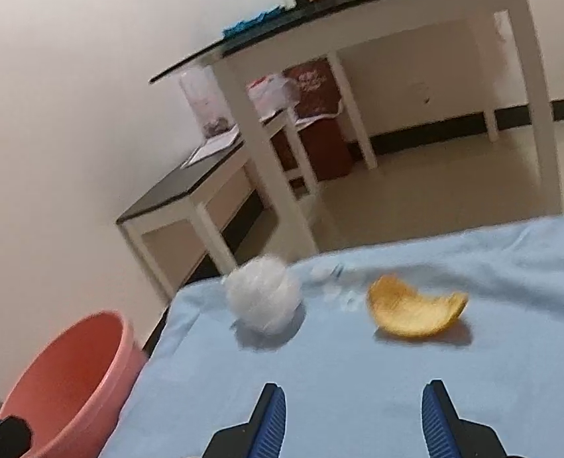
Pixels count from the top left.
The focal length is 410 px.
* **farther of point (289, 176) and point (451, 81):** point (289, 176)
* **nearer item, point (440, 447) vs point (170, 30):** point (440, 447)
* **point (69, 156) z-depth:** 3.6 feet
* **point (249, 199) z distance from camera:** 6.4 feet
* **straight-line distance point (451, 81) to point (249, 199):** 3.6 feet
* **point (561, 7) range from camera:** 4.5 feet
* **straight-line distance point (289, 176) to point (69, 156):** 3.8 feet
